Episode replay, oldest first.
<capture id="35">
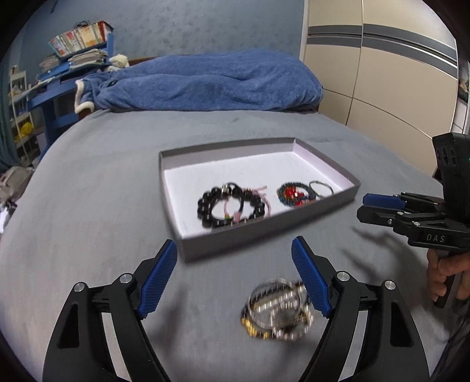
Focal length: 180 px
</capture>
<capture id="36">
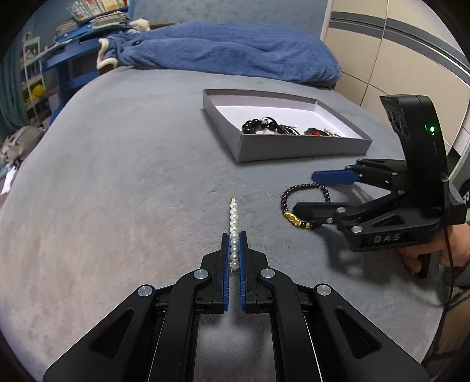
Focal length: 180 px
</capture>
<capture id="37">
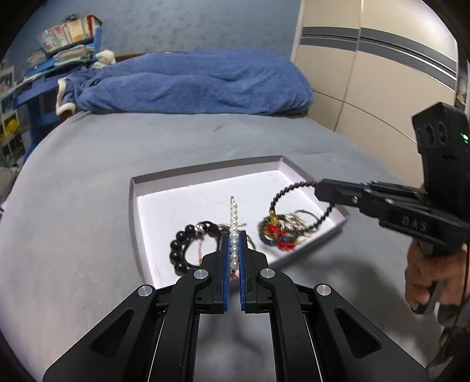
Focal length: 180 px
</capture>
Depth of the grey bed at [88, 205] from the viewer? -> ~222 mm.
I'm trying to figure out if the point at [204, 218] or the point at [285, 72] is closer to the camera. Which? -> The point at [204, 218].
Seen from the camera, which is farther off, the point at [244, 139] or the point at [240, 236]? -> The point at [244, 139].
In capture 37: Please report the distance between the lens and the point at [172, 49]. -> ~1101 mm.
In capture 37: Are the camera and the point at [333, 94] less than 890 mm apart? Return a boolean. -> False
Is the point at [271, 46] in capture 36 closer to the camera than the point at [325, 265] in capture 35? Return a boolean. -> False
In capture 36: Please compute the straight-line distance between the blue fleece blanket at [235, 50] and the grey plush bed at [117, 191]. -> ~932 mm.
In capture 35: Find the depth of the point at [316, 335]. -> ~109 mm.
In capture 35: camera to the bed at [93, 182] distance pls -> ~253 mm.
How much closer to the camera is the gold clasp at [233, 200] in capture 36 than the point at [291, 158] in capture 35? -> 214 mm.
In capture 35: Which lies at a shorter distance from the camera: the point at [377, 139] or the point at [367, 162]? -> The point at [367, 162].
